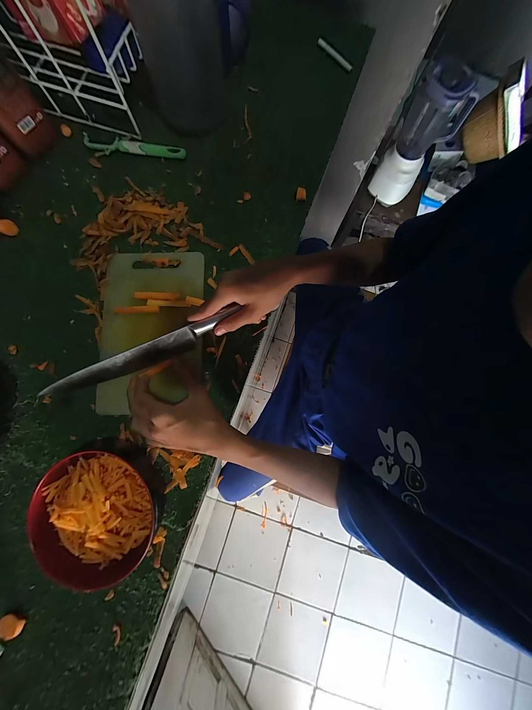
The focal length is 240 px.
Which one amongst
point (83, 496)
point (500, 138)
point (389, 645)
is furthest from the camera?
point (389, 645)

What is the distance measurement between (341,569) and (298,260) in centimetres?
162.8

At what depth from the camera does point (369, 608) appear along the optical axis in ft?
4.127

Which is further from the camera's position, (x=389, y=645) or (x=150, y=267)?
(x=389, y=645)

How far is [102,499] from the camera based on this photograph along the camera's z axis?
0.890 ft

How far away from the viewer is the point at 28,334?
36.6cm

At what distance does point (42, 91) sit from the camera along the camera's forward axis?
1.355 ft

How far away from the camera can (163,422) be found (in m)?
0.290

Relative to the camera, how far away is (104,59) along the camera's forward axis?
1.116 ft

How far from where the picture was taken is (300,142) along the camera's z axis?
0.452 metres

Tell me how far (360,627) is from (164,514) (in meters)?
1.616

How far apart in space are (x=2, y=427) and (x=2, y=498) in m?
0.096

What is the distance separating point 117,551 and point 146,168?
58.0 centimetres

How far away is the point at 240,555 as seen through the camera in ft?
4.088

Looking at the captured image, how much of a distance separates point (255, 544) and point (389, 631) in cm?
80.0

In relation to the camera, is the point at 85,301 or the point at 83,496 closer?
the point at 83,496

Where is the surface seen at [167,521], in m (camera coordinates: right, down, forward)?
(-0.130, 0.219, 0.321)

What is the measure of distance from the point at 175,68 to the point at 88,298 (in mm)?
393

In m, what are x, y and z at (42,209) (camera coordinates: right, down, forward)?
(-0.368, -0.239, 0.400)

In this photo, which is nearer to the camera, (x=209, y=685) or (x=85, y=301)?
(x=85, y=301)

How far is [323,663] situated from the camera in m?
1.227

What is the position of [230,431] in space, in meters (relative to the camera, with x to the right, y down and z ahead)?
(-0.045, 0.096, 0.307)

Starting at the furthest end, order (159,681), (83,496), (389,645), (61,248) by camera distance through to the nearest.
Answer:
1. (389,645)
2. (159,681)
3. (61,248)
4. (83,496)
